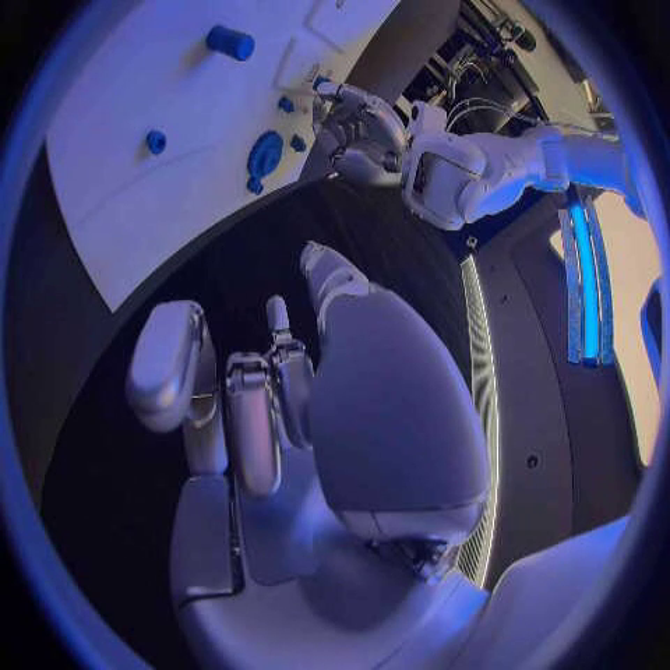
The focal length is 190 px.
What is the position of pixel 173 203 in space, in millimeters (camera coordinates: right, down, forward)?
(-163, -111, 140)

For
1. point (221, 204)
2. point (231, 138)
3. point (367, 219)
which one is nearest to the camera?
point (231, 138)

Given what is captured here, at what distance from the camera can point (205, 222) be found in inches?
8.45

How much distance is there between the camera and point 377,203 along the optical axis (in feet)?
4.68

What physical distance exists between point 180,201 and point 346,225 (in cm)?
106.3

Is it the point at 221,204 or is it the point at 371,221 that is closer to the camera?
the point at 221,204

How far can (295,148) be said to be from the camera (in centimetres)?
25.0

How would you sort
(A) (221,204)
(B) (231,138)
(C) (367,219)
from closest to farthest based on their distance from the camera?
(B) (231,138), (A) (221,204), (C) (367,219)

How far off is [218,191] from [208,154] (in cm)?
5.8

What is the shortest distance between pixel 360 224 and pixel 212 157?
3.847 feet

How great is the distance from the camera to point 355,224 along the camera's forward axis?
1.14 metres

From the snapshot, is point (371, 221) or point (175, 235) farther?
point (371, 221)

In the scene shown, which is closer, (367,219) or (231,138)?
(231,138)

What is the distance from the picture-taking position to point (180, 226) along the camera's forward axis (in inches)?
6.85

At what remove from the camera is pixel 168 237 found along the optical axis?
6.47 inches

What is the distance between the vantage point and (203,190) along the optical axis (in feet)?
0.56

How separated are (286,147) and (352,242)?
86.5 cm

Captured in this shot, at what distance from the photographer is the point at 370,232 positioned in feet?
3.97

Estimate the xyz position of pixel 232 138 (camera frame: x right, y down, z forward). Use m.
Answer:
(-0.107, -0.174, 0.150)

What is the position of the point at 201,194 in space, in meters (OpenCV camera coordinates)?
(-0.151, -0.134, 0.171)

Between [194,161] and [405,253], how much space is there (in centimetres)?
152.1

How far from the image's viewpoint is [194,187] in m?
0.15

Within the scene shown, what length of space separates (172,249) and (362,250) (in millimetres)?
1041
